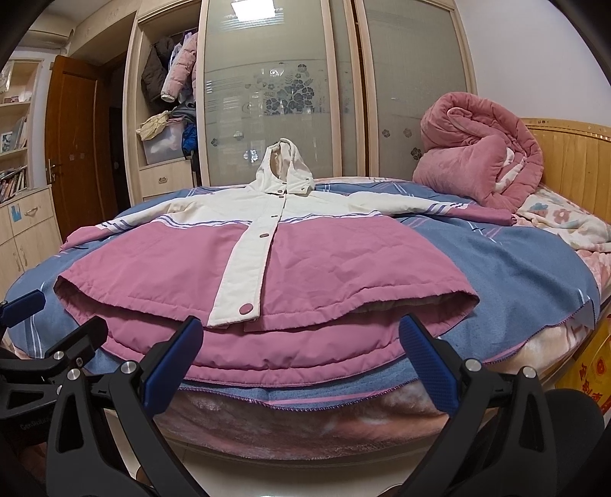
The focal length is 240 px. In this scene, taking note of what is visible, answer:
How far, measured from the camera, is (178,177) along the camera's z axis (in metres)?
1.27

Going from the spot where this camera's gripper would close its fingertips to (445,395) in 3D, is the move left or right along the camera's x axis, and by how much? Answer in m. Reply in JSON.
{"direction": "right", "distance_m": 0.048}

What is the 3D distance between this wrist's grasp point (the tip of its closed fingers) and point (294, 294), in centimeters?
10.6

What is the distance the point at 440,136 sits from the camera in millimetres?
797

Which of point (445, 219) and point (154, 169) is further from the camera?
point (154, 169)

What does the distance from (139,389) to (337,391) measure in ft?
0.55

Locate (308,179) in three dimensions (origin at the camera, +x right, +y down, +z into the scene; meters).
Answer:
(0.019, -0.214, 0.708)

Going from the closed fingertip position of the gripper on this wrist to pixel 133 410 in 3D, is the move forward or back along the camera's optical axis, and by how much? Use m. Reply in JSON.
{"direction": "back", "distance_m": 0.087}

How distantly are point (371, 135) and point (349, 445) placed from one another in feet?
4.37

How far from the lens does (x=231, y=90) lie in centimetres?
104.7

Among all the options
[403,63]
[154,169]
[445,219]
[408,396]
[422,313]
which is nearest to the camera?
[408,396]

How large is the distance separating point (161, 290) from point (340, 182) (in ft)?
3.11

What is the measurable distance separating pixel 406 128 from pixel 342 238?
120.3 cm

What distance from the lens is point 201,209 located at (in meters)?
0.51

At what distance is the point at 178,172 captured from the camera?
4.135 feet

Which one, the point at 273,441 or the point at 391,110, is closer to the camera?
the point at 273,441

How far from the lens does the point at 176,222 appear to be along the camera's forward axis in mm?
456

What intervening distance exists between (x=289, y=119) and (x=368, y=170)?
0.53 meters

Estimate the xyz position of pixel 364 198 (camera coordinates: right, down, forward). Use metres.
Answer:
(0.152, -0.123, 0.555)

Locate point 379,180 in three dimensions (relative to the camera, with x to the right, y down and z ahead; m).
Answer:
(0.388, -0.350, 1.121)

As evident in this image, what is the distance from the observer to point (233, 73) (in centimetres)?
100.2

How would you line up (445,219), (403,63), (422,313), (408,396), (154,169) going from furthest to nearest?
(154,169) → (403,63) → (445,219) → (422,313) → (408,396)

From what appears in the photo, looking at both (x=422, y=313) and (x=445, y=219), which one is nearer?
(x=422, y=313)

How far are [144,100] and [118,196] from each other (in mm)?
1318

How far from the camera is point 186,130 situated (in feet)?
3.78

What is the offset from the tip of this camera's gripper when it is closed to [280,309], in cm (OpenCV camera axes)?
(-2.2, 2.1, 9.4)

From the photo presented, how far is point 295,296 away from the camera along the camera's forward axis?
23.2 cm
